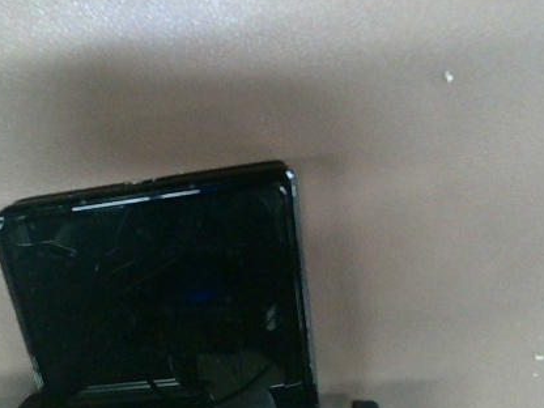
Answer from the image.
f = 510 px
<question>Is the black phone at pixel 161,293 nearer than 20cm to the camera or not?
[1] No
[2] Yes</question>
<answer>[2] Yes</answer>
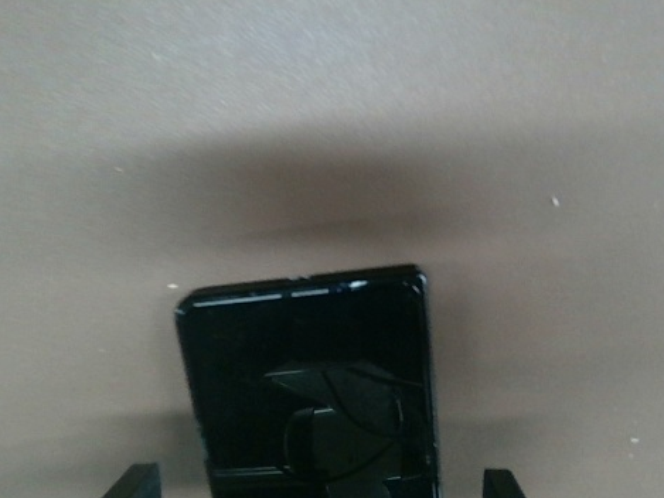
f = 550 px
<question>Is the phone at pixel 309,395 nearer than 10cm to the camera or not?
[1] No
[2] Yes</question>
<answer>[1] No</answer>
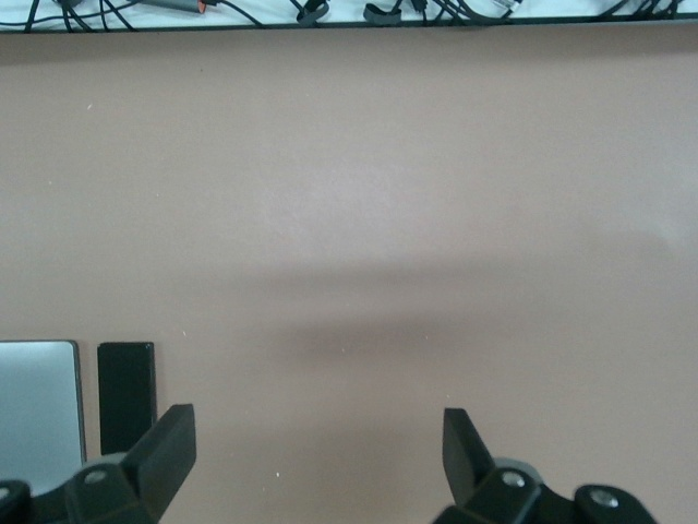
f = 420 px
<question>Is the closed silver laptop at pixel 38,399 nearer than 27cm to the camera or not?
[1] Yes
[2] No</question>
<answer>[2] No</answer>
